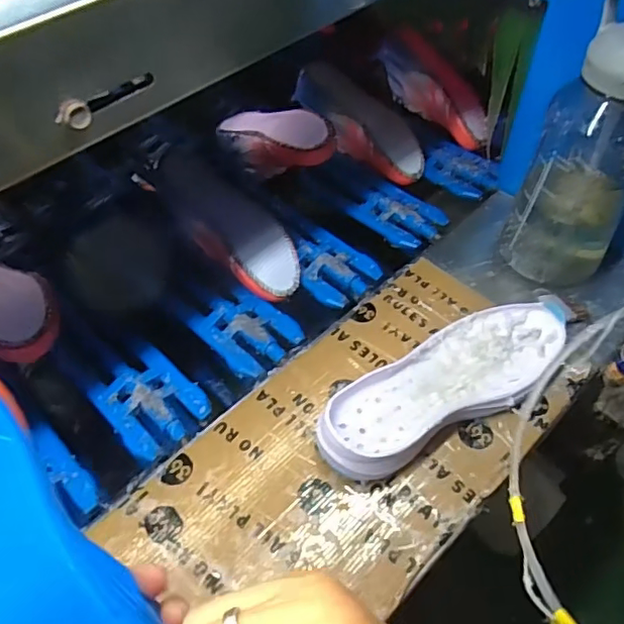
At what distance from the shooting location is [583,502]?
52.94 inches

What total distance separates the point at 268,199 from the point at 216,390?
29.6 cm

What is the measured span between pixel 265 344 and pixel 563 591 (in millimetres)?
1099

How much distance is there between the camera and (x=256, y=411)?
583 mm

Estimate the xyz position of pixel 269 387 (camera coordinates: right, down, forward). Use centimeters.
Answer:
(-4.5, 7.9, 59.9)

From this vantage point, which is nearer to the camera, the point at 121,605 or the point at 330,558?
the point at 121,605

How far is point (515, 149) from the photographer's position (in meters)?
0.737

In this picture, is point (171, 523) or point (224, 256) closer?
point (171, 523)

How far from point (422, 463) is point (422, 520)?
0.054 meters

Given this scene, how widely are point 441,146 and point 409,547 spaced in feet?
2.095

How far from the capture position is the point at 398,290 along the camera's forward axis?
2.226 ft

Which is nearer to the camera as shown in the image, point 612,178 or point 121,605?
point 121,605

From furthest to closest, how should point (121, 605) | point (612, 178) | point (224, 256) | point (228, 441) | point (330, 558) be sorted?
point (224, 256), point (612, 178), point (228, 441), point (330, 558), point (121, 605)

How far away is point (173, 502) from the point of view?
0.527m

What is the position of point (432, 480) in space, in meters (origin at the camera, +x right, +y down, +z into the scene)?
(0.113, 0.158, 0.536)

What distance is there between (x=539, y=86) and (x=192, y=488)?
1.905 feet

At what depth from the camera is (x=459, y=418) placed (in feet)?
1.812

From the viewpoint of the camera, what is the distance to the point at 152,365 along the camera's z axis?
670 millimetres

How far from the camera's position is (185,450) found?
558mm

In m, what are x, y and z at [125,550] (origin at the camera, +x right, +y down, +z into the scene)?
(-0.163, 0.209, 0.500)

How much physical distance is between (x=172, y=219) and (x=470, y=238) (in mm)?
392

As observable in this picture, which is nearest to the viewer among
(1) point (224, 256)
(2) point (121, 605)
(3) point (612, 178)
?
(2) point (121, 605)

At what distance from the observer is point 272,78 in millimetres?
1028
